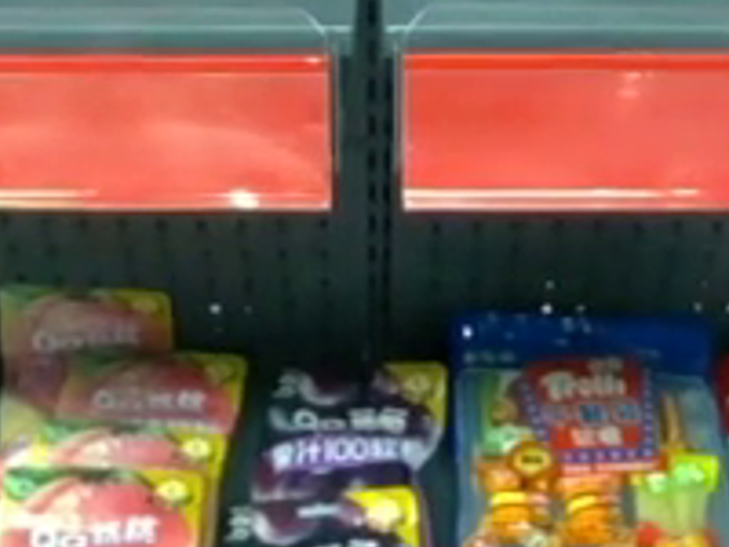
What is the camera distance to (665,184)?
0.989 feet

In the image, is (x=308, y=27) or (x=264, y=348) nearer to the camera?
(x=308, y=27)

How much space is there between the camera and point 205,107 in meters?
0.301

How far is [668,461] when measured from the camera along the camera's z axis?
26.44 inches

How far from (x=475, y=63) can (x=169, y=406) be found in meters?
0.472

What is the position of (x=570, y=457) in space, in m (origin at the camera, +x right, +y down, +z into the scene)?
(0.117, 0.105, 0.670)

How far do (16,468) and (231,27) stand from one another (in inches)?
17.52

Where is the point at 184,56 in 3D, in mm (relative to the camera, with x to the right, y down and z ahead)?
(-45, -54, 298)

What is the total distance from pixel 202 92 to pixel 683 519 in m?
0.444

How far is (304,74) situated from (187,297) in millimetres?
472

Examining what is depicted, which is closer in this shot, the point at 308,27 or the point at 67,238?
the point at 308,27

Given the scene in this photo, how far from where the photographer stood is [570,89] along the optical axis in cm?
29.6

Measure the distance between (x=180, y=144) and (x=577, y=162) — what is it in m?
0.101

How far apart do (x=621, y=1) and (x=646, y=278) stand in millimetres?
460

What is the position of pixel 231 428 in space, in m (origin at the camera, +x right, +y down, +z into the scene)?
(-0.079, 0.094, 0.714)

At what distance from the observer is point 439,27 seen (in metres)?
0.298

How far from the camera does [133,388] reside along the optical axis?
0.737 m

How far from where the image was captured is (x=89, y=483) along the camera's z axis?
0.660m

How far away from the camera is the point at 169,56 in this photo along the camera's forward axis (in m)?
0.298

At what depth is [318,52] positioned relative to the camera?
29.8 cm
